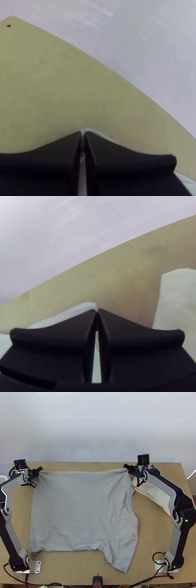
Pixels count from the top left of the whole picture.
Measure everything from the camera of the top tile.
depth from camera for the spot at pixel x=103, y=2
(A) 15.3 inches (B) 8.4 inches
(B) 8.4 inches
Work out whether the spot at pixel x=90, y=92 or the spot at pixel x=91, y=4 is the more distant one.
(A) the spot at pixel x=91, y=4 (B) the spot at pixel x=90, y=92
(A) the spot at pixel x=91, y=4
Report the point-to-point distance between the spot at pixel x=94, y=110 and the spot at pixel x=49, y=16.
(A) 1.9 inches (B) 6.1 inches (C) 3.4 inches (D) 10.9 inches
(D) 10.9 inches
please estimate depth for the spot at pixel x=47, y=54
(A) 2.5 inches (B) 5.4 inches (C) 1.1 inches (D) 11.8 inches
(B) 5.4 inches
how far away is the spot at pixel x=158, y=41 from the camera in this shot
(A) 18.0 inches (B) 25.2 inches (C) 9.2 inches (D) 12.8 inches
(C) 9.2 inches
Relative to the camera, is the spot at pixel x=94, y=110 nearer than the spot at pixel x=49, y=16?
(A) Yes (B) No
(A) Yes
In three-dimensional space, how far apart are the spot at pixel x=158, y=41 and the spot at pixel x=103, y=2?
(A) 10.1 inches (B) 1.4 inches (C) 2.7 inches (D) 5.3 inches
(D) 5.3 inches
From the spot at pixel x=47, y=54, how far is the spot at pixel x=91, y=4?
(A) 19.5 inches (B) 11.5 inches (C) 6.8 inches
(C) 6.8 inches
